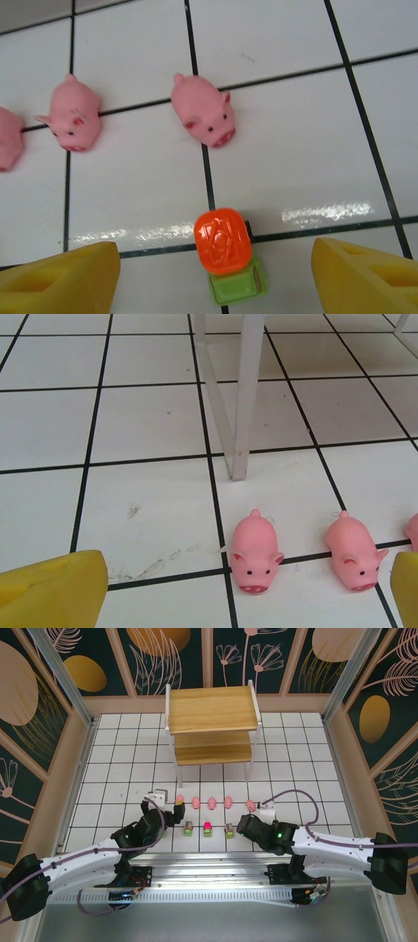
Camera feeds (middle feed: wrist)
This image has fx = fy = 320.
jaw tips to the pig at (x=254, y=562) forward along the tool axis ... 7 centimeters.
